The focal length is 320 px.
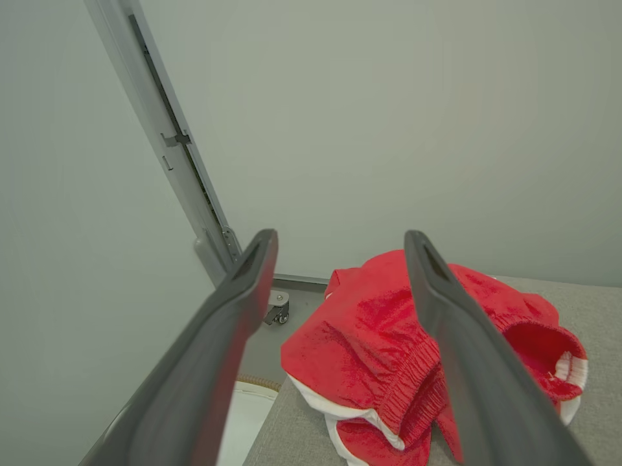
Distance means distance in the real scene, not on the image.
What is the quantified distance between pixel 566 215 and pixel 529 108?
0.681 ft

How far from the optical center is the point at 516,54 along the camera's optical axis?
41.7 centimetres

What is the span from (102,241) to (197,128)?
0.995 feet

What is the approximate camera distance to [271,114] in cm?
61.9

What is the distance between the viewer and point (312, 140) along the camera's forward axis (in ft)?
2.04

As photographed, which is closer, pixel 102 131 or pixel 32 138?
pixel 32 138

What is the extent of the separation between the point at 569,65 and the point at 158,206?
764 millimetres

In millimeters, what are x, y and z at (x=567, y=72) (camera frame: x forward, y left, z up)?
(405, -363, 228)

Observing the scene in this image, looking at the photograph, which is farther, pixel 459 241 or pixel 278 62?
pixel 459 241

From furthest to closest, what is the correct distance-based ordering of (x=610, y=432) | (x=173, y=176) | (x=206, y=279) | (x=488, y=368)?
(x=206, y=279) > (x=173, y=176) > (x=610, y=432) > (x=488, y=368)

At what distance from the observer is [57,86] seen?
50.1 centimetres

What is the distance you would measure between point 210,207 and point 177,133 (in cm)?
19.4

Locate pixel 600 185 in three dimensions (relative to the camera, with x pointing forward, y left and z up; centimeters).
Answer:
(46.9, -47.0, 7.7)

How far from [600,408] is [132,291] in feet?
2.37

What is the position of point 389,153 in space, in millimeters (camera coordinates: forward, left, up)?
(576, -146, 150)

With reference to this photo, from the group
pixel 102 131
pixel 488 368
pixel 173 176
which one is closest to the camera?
pixel 488 368

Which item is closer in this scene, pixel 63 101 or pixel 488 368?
pixel 488 368

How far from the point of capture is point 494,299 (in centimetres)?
21.8

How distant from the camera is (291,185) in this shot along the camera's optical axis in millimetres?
707

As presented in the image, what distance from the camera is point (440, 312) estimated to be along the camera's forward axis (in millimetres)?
76

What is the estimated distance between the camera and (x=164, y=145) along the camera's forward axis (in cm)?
68.1

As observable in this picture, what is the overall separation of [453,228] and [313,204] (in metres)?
0.30

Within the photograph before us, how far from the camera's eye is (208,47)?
0.58 metres
